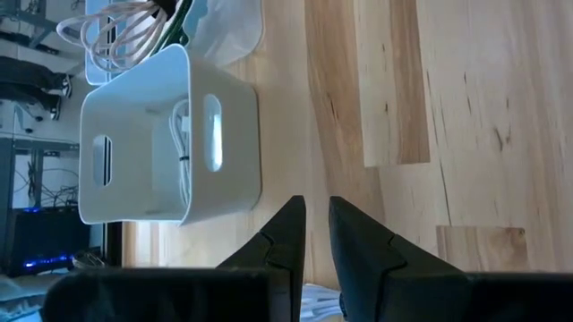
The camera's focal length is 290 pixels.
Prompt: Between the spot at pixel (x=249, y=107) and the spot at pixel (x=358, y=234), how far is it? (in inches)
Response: 8.2 inches

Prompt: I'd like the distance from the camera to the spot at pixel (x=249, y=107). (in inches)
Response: 10.3 inches

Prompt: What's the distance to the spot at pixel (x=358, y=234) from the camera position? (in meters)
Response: 0.073 meters

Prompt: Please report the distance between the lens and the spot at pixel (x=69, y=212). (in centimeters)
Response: 229.9 centimeters

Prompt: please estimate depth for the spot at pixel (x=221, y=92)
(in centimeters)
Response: 23.2 centimeters

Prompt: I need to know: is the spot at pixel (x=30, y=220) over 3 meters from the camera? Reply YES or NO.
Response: NO

